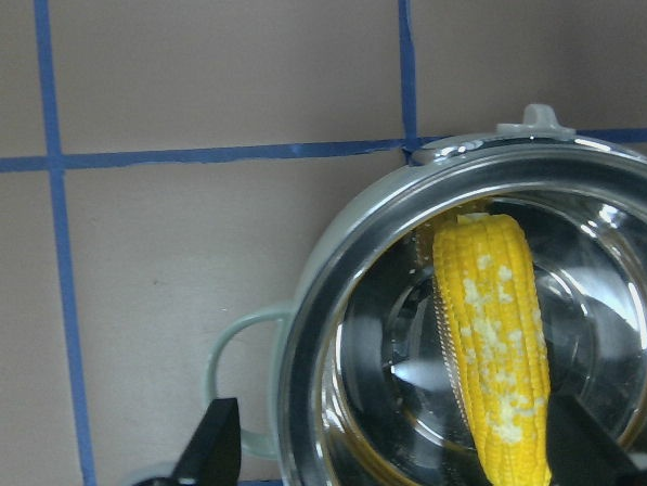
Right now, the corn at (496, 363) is 13.0cm from the gripper tips.
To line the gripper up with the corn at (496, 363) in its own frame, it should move 6.7cm right and 2.8cm down.
